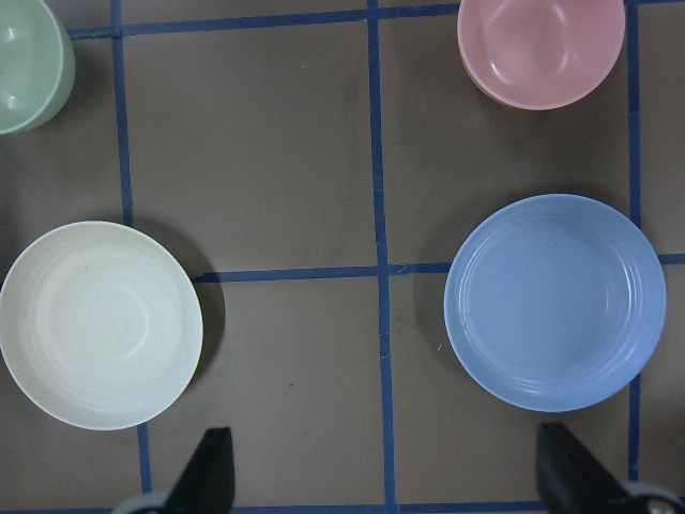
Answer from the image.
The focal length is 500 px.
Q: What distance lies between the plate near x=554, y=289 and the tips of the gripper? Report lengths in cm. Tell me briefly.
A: The distance from the fingertips to the plate near x=554, y=289 is 36.6 cm.
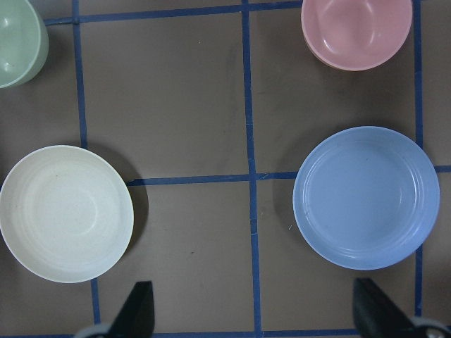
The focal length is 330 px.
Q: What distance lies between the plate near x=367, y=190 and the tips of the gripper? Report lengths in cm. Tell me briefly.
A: The distance from the fingertips to the plate near x=367, y=190 is 36.6 cm.
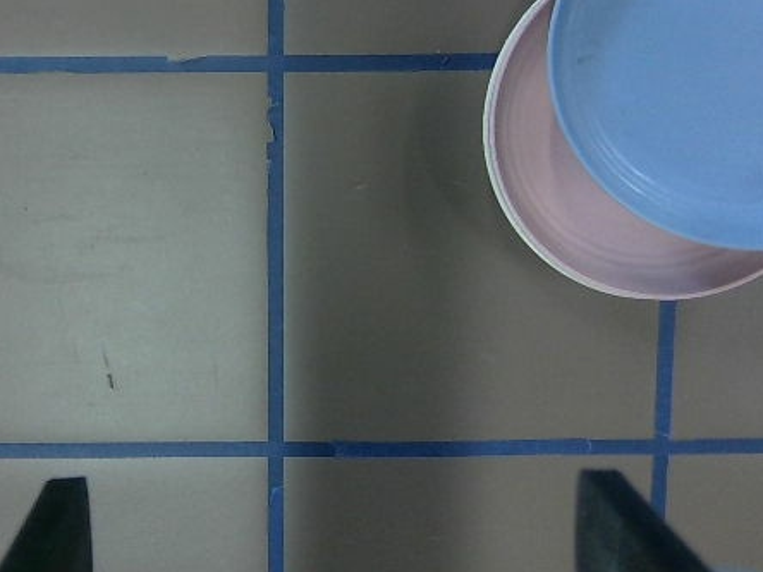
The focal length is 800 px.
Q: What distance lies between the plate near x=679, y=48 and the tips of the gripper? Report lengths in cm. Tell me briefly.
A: The distance from the fingertips to the plate near x=679, y=48 is 38.5 cm.
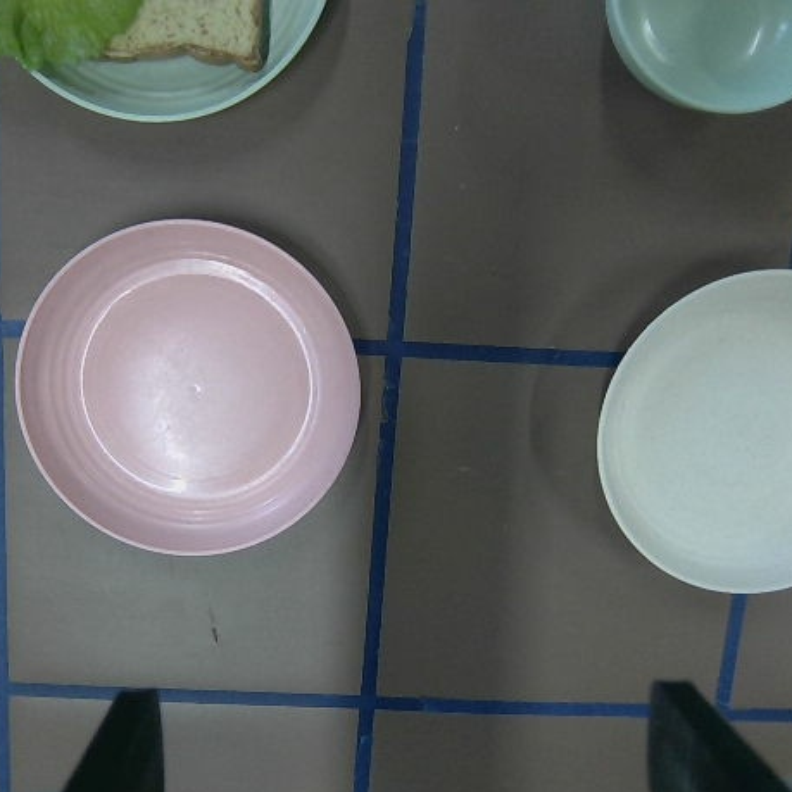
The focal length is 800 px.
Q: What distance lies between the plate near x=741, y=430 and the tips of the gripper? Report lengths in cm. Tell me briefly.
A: The distance from the fingertips to the plate near x=741, y=430 is 42.1 cm.
